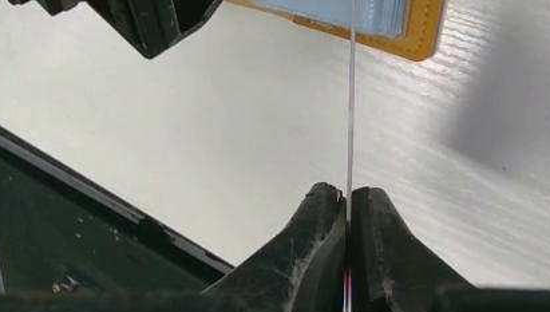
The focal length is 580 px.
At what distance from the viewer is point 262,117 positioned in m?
0.26

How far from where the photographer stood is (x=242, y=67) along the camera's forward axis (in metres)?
0.26

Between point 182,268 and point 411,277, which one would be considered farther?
point 182,268

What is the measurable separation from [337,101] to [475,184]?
0.06 metres

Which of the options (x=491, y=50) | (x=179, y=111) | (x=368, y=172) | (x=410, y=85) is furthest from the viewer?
(x=179, y=111)

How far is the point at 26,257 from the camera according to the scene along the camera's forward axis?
46.5cm

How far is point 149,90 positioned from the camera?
0.31 meters

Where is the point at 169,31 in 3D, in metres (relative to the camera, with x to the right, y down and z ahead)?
(-0.027, -0.033, 0.158)

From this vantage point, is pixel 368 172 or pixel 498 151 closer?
pixel 498 151

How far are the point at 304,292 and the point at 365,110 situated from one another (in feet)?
0.50

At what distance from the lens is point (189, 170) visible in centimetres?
30.8

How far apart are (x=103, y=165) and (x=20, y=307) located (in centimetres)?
33.5

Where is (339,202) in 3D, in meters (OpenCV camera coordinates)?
(0.015, 0.011, 0.131)

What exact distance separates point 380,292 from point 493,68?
5.06 inches

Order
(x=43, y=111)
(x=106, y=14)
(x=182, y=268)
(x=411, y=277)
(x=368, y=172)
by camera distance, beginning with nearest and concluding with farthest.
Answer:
(x=411, y=277), (x=106, y=14), (x=368, y=172), (x=182, y=268), (x=43, y=111)

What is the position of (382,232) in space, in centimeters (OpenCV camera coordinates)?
(2.0, 1.4, 10.5)

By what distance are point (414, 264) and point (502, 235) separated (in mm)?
129

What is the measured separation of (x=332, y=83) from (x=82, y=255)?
0.821 ft

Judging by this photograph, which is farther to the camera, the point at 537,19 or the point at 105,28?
the point at 105,28

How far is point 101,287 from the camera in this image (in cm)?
40.7

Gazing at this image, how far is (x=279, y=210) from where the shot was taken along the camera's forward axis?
275 mm

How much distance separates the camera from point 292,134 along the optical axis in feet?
0.83

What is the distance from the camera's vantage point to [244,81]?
0.859 feet
